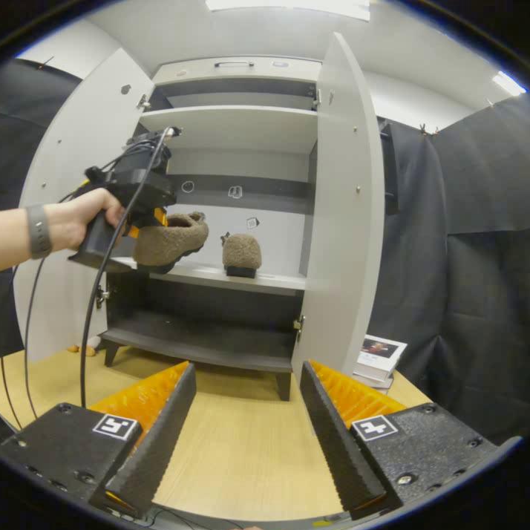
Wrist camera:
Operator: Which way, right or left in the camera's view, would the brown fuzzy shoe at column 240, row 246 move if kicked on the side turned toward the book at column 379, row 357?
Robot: left
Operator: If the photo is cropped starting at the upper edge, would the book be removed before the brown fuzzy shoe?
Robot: no
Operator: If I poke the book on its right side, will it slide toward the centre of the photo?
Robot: yes
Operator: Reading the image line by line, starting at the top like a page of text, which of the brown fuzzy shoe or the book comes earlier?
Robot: the brown fuzzy shoe
